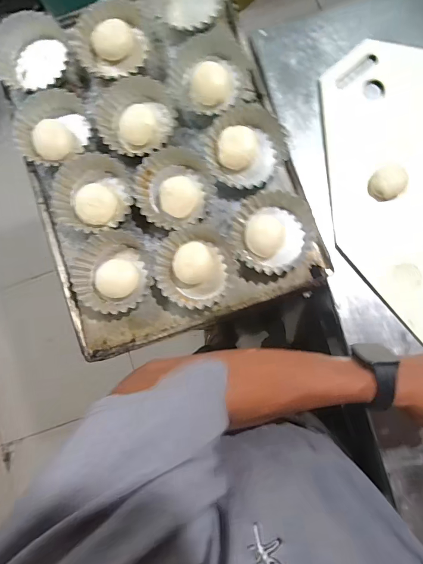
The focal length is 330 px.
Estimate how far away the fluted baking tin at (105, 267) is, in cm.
42.7
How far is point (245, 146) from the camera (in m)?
0.413
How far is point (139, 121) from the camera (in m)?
0.424
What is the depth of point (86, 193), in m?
0.415
